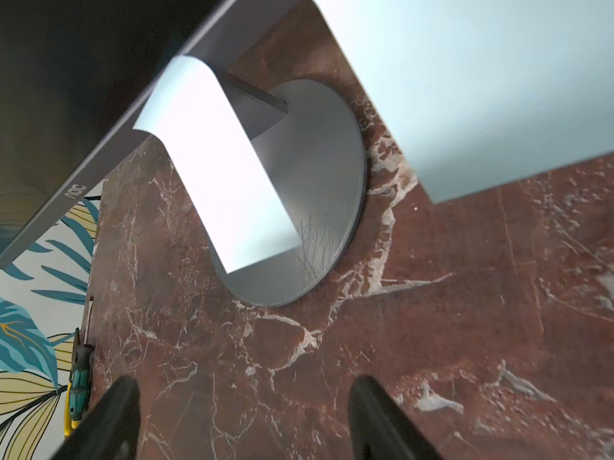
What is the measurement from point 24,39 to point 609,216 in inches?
9.80

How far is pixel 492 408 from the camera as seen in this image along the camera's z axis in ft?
0.69

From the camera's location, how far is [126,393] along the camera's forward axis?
8.4 centimetres

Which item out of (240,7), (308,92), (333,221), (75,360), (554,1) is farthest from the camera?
(75,360)

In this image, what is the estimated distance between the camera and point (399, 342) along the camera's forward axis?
243 mm

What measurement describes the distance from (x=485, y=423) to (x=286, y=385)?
0.454ft

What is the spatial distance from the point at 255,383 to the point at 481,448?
0.17 meters

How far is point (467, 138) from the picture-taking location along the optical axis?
0.307ft

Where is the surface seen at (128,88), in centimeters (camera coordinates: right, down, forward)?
(-6.7, -5.0, 11.9)

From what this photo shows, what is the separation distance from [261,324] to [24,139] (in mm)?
235

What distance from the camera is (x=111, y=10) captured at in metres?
0.09

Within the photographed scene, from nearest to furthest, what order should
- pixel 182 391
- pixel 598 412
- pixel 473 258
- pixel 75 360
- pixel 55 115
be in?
pixel 55 115 < pixel 598 412 < pixel 473 258 < pixel 182 391 < pixel 75 360

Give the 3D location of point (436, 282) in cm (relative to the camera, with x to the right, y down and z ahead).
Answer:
(7.5, 2.8, 23.5)

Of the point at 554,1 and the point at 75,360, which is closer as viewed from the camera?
the point at 554,1

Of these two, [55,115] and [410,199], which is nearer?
[55,115]

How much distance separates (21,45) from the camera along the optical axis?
93 millimetres

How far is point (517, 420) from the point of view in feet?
0.67

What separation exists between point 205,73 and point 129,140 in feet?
0.21

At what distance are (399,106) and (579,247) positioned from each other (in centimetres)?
14.7

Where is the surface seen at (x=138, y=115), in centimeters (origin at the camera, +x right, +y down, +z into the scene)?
(-7.1, -4.5, 13.4)

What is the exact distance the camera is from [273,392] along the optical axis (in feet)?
1.00

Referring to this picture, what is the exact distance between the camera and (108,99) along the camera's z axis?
0.12 metres

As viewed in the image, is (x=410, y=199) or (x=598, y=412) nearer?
(x=598, y=412)
